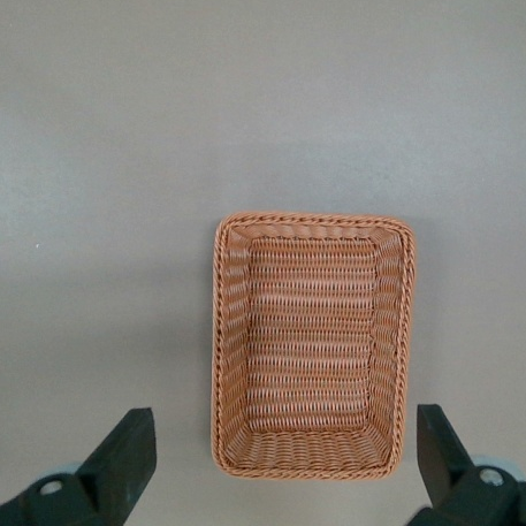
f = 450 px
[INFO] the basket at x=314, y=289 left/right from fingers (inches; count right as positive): 0.5
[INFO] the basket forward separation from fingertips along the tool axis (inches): 17.1
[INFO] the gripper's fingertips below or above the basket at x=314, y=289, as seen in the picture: below
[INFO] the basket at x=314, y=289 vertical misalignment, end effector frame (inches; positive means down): 1.6
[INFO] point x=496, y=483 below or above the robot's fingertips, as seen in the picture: below
